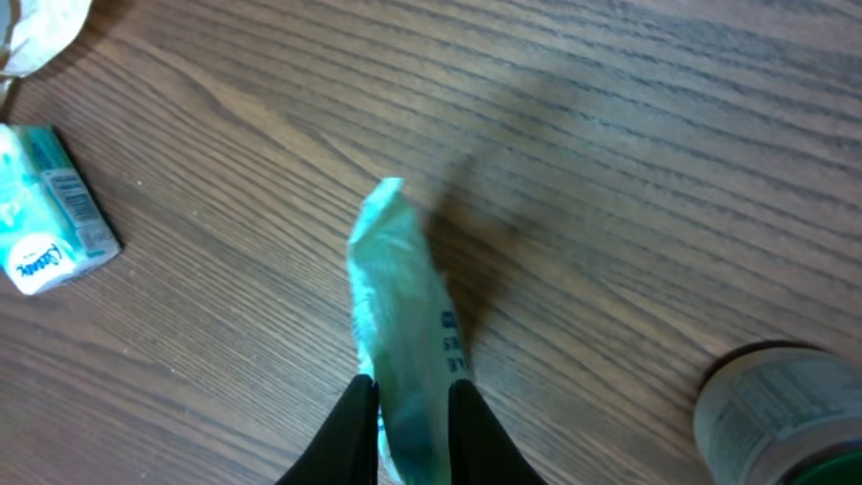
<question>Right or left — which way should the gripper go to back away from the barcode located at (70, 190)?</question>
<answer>Right</answer>
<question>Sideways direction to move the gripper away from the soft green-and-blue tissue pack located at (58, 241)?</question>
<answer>Right</answer>
